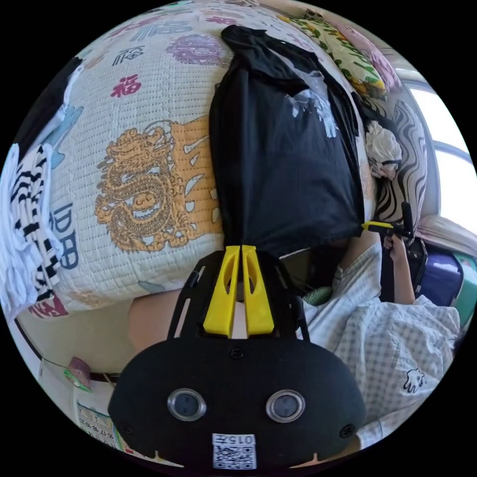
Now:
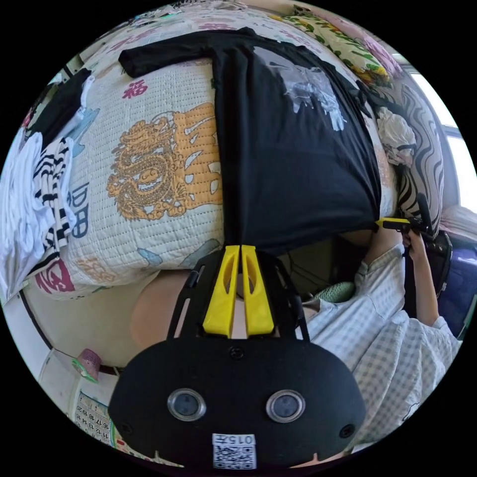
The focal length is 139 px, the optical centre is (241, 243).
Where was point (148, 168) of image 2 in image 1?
[143, 191]
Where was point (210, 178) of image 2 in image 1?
[211, 206]
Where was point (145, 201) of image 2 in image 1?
[143, 232]
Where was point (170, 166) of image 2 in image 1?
[168, 190]
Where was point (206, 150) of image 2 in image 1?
[208, 174]
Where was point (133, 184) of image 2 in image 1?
[127, 210]
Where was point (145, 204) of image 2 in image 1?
[144, 234]
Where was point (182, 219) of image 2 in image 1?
[184, 250]
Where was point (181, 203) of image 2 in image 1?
[182, 233]
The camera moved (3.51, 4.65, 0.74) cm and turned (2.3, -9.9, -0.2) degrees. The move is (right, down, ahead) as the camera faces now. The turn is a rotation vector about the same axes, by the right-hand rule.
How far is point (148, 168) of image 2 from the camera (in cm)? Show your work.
Same point in image 1: (143, 191)
Lens distortion: too large to triangulate
Depth ≈ 15.0 cm
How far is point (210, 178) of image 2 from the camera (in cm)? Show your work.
Same point in image 1: (211, 206)
Lens distortion: too large to triangulate
Depth ≈ 17.4 cm
